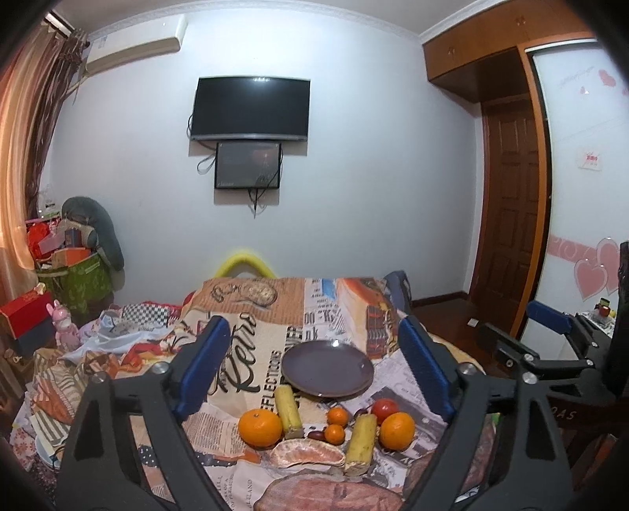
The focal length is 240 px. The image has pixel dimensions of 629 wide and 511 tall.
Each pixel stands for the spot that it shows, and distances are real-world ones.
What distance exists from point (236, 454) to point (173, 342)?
0.986 ft

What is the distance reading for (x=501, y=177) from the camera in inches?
63.43

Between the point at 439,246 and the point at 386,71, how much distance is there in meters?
1.546

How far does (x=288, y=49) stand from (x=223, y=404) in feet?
6.255

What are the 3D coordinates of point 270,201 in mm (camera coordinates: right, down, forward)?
(-279, -327, 1479)

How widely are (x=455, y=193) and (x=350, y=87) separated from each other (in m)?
1.267

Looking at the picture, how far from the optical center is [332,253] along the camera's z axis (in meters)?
1.673

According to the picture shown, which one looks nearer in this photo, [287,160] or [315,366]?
[315,366]

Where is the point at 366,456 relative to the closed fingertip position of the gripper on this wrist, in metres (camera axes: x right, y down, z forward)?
(0.068, 0.237, 0.101)

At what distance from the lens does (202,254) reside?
4.704ft

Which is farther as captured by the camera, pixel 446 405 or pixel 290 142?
pixel 290 142

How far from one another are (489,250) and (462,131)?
113.9 centimetres

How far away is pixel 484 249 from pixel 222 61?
266.3cm

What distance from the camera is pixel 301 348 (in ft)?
1.719

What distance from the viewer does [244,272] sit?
151.7 centimetres

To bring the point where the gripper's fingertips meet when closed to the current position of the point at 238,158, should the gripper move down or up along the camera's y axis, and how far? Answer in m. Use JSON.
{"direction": "up", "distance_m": 0.585}

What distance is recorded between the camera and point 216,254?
145.9 centimetres

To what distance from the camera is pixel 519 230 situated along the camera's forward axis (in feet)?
4.852

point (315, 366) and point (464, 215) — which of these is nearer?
point (315, 366)

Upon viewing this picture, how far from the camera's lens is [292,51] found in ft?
4.078

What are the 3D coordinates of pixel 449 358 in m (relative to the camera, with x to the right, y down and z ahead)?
(0.057, 0.045, 0.084)

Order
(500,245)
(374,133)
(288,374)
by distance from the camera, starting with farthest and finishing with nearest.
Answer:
(500,245) → (374,133) → (288,374)

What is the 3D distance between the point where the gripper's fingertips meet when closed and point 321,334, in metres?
0.517

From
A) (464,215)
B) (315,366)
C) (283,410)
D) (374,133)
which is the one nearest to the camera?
(283,410)

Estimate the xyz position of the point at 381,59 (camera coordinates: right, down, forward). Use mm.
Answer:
(521, -1523, 1401)

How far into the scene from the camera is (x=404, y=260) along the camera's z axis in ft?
6.097

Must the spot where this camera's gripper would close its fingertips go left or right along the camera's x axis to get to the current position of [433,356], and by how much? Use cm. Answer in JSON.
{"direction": "right", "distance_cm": 5.1}
